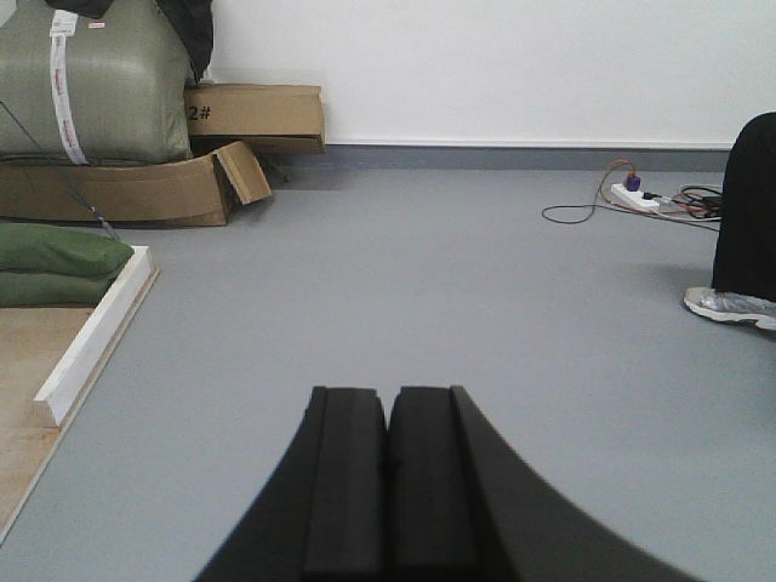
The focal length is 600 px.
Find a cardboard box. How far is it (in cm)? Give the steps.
Position in the image: (275, 118)
Edges: (254, 85), (254, 150)
Span in pixels = 150 − 85 = 65 px
Physical span ≈ 25.2 cm
Distance = focal length × physical span / span in pixels = 600 × 25.2 / 65 = 232.6 cm
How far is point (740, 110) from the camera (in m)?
2.503
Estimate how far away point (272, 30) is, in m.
2.317
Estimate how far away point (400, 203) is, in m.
2.334
